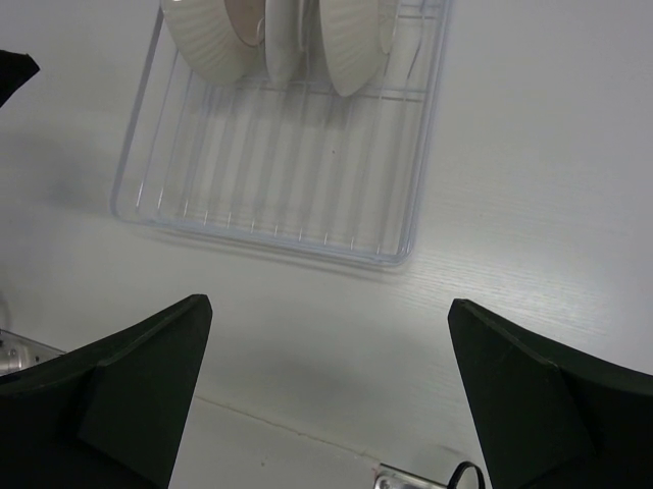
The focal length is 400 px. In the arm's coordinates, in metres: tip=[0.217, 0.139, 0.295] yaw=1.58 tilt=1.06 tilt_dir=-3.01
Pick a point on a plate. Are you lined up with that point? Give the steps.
Plate: pixel (209, 45)
Going straight down, the gripper lands at: (389, 319)
Gap right in the picture ~ -0.154 m
Gap up in the picture ~ 0.261 m
Picture right, in the arm's axes = (cos(yaw), sin(yaw)) = (cos(1.58), sin(1.58)) = (-0.009, 1.000)
Picture up, in the arm's axes = (-sin(yaw), cos(yaw)) = (-1.000, -0.009)
Move = gap right * picture right + gap up * picture up = -0.154 * (-0.009, 1.000) + 0.261 * (-1.000, -0.009) = (-0.260, -0.156) m
Goal = tip + move = (0.217, 0.139) + (-0.260, -0.156) = (-0.043, -0.017) m
Length of the move = sqrt((-0.260)**2 + (-0.156)**2) = 0.303 m
Lined up (within 0.02 m)? 0.303 >= 0.02, so no
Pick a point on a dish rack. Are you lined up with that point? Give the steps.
Dish rack: pixel (302, 168)
Going straight down, the gripper lands at: (389, 319)
Gap right in the picture ~ -0.097 m
Gap up in the picture ~ 0.181 m
Picture right, in the arm's axes = (cos(yaw), sin(yaw)) = (cos(1.58), sin(1.58)) = (-0.009, 1.000)
Picture up, in the arm's axes = (-sin(yaw), cos(yaw)) = (-1.000, -0.009)
Move = gap right * picture right + gap up * picture up = -0.097 * (-0.009, 1.000) + 0.181 * (-1.000, -0.009) = (-0.180, -0.099) m
Goal = tip + move = (0.217, 0.139) + (-0.180, -0.099) = (0.037, 0.040) m
Length of the move = sqrt((-0.180)**2 + (-0.099)**2) = 0.205 m
Lined up (within 0.02 m)? 0.205 >= 0.02, so no
